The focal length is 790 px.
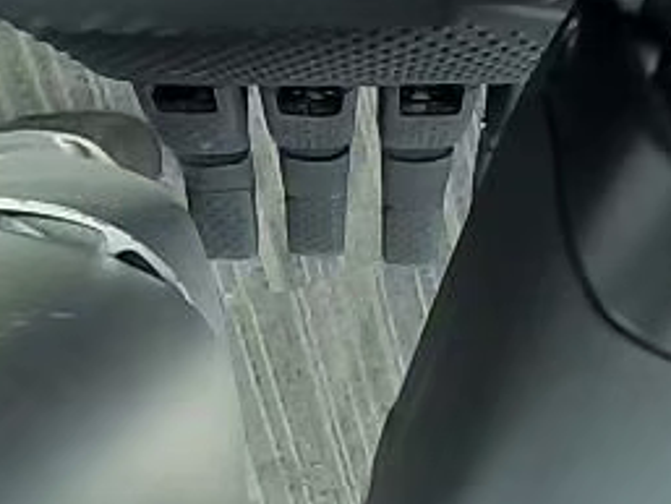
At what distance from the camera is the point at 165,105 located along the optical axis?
4.82 inches

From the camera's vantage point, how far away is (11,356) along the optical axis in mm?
105

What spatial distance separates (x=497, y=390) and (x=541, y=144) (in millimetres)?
19

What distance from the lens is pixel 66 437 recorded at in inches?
4.04

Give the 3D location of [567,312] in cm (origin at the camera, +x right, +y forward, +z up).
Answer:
(1.7, 5.6, -0.4)

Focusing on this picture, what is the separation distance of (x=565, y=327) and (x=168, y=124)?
0.090 m

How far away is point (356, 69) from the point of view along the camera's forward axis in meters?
0.098

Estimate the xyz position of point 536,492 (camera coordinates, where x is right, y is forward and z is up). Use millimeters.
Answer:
(16, 63, -19)

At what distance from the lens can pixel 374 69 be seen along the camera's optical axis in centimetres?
9.8

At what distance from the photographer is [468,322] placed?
0.065 m

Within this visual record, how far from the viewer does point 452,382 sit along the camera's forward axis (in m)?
0.067

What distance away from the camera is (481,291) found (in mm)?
63

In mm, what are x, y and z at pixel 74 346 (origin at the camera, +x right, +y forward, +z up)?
(-37, 114, -13)

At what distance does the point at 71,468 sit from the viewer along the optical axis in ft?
0.331
